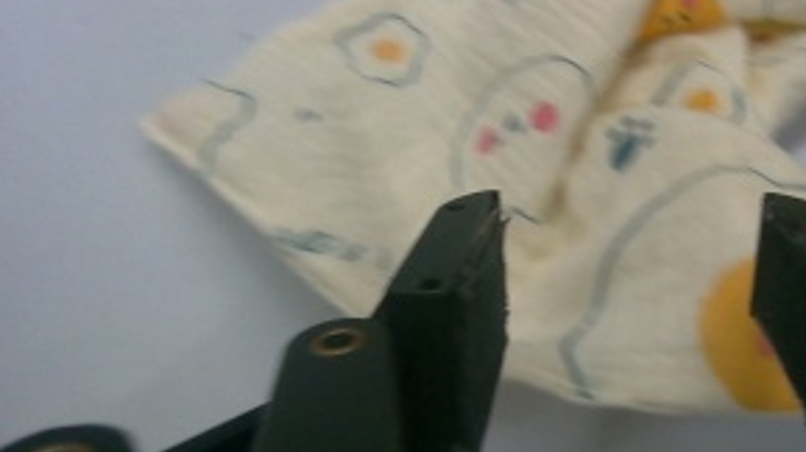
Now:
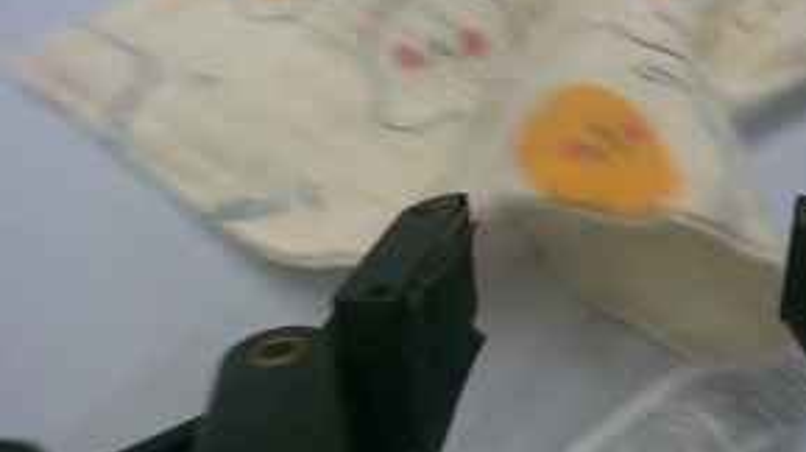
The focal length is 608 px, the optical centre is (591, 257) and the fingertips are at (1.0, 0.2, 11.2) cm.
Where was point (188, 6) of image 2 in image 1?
[298, 58]
